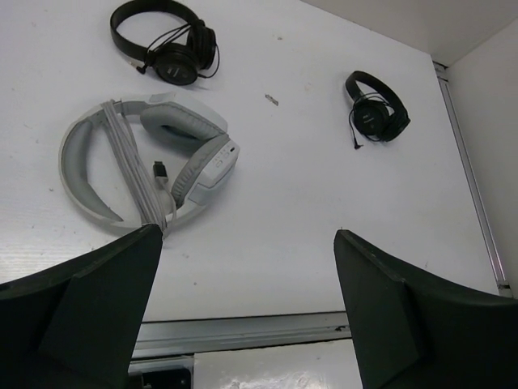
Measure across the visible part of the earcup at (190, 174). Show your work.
True span ~ 10.4 cm
Opposite edges: (174, 198), (219, 135)
Apparent span = sqrt((219 - 174)**2 + (198 - 135)**2) = 77 px
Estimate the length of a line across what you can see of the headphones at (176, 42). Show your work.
True span ~ 15.3 cm
Opposite edges: (114, 42), (215, 42)
Apparent span = 215 - 114 = 101 px
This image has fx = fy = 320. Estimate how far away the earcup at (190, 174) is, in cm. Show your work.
Distance = focal length * true span / apparent span = 320 * 10.4 / 77 = 43.2 cm
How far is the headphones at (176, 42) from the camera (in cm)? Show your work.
Distance = focal length * true span / apparent span = 320 * 15.3 / 101 = 48.5 cm
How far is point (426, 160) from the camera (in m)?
0.755
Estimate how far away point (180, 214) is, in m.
0.402
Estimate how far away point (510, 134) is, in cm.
80.5
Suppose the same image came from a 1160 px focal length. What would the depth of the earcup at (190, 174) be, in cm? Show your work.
Distance = focal length * true span / apparent span = 1160 * 10.4 / 77 = 156.7 cm
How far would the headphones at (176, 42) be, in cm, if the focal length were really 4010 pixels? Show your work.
Distance = focal length * true span / apparent span = 4010 * 15.3 / 101 = 607.5 cm
